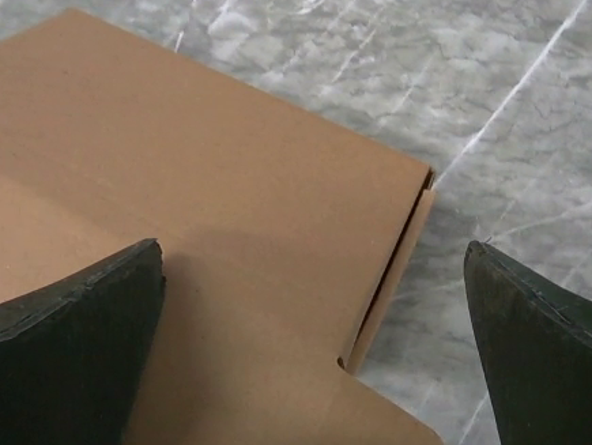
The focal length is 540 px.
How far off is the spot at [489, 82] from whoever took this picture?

Maybe 25.7 centimeters.

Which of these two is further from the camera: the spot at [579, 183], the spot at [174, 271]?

The spot at [579, 183] is the more distant one.

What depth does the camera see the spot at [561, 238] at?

24.5 centimeters from the camera.

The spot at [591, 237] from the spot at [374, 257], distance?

13.4 centimeters

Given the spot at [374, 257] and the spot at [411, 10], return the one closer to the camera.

Going with the spot at [374, 257].

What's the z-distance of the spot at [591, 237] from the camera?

Roughly 24.3 centimeters from the viewpoint.

